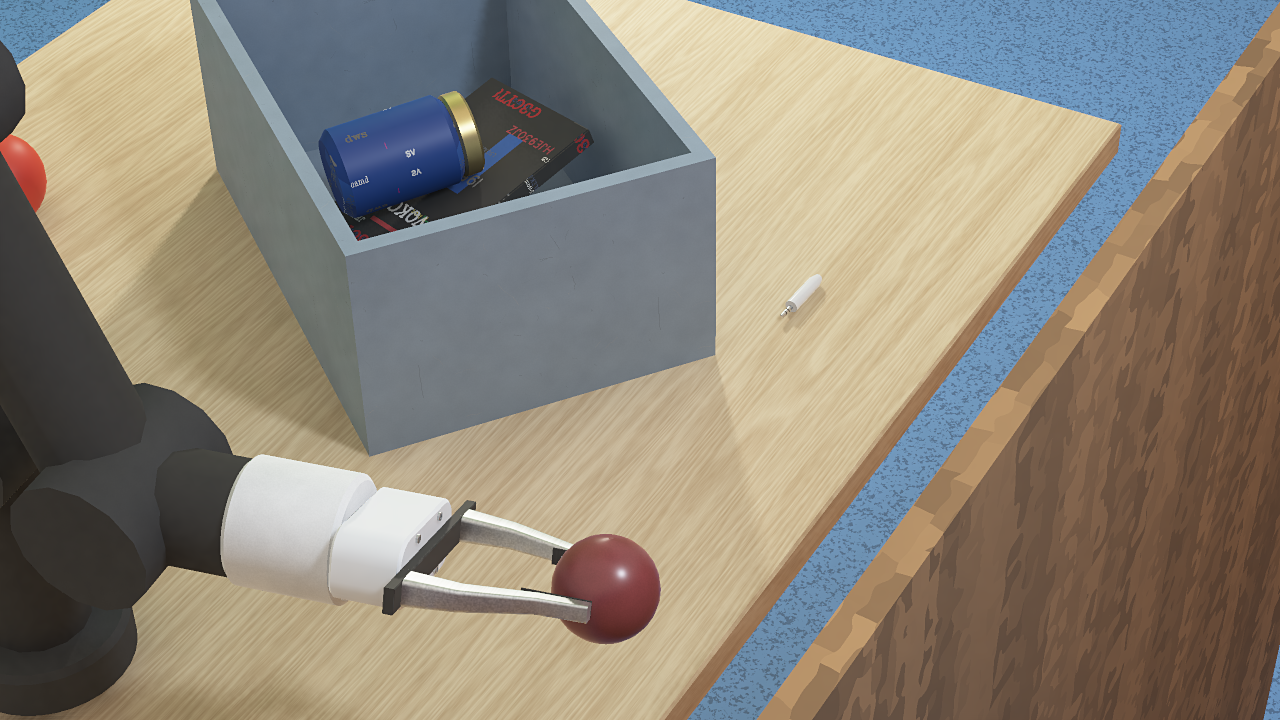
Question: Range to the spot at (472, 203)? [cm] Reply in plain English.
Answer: 169 cm from the camera.

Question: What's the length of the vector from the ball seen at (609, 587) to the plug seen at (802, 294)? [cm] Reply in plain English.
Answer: They're about 57 cm apart.

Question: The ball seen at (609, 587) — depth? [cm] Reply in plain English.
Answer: It's 120 cm away.

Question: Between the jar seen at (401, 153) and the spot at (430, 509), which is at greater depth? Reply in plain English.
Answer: The jar seen at (401, 153), it's more distant.

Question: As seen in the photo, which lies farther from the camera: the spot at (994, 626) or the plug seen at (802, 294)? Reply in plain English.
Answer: The farther one is the plug seen at (802, 294).

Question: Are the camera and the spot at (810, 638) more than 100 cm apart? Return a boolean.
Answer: True

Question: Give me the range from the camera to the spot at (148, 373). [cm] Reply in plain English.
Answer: Its depth is about 168 cm.

